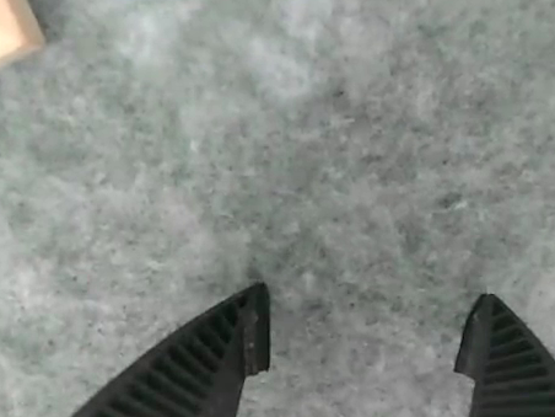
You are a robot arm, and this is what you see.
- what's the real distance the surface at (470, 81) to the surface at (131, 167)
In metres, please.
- about 0.072 metres
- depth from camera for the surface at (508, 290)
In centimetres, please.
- about 12.1 centimetres
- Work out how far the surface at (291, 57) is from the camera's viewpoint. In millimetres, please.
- about 111 millimetres
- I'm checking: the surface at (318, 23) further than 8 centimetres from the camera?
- yep
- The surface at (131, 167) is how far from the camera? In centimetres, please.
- about 11.6 centimetres
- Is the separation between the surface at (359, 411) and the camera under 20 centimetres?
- yep
